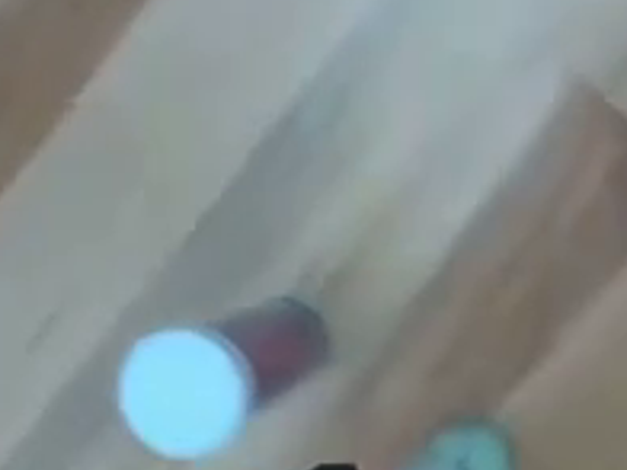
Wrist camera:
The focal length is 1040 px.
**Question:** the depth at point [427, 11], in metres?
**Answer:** 0.252 metres.

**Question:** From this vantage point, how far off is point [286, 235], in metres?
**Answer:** 0.268 metres.

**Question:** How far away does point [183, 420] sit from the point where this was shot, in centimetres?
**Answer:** 21.1 centimetres.

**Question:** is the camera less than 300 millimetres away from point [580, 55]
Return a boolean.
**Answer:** True

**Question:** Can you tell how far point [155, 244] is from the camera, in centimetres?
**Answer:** 27.9 centimetres.

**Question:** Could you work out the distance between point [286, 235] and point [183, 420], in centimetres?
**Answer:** 7.0 centimetres.

